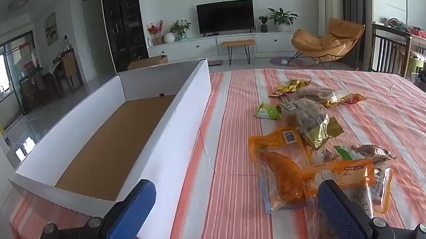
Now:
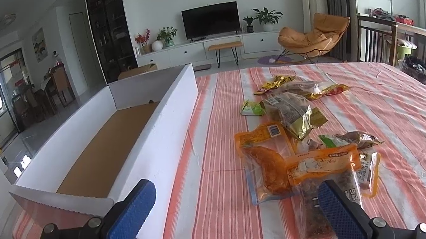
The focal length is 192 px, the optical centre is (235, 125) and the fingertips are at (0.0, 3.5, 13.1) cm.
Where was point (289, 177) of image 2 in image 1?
[304, 187]
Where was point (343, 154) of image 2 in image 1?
[359, 168]
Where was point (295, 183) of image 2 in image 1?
[310, 195]
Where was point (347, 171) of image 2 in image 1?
[362, 186]
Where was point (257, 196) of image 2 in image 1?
[270, 204]
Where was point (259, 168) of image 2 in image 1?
[274, 176]
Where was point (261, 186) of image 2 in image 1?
[275, 194]
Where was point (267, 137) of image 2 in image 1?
[282, 143]
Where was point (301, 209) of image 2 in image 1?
[314, 221]
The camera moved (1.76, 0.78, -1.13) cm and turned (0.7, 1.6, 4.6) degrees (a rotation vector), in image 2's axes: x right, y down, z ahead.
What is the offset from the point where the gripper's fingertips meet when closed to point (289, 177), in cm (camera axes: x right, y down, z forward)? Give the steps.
Same point in image 1: (304, 187)
Lens distortion: too large to triangulate
Depth: about 23.7 cm
Right of the camera: about 7.0 cm
Down from the camera: about 6.7 cm
Offset = (right, down, depth) - fingertips = (7.0, 6.7, 23.7) - (0.0, 3.5, 13.1) = (7.0, 3.2, 10.6) cm
Would the fingertips close on that exact spot? no
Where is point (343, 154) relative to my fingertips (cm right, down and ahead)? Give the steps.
Same point in image 1: (359, 168)
Lens distortion: too large to triangulate
Depth: about 23.0 cm
Right of the camera: about 14.7 cm
Down from the camera: about 3.9 cm
Offset = (right, down, depth) - fingertips = (14.7, 3.9, 23.0) - (0.0, 3.5, 13.1) = (14.7, 0.4, 9.9) cm
Would the fingertips close on that exact spot? no
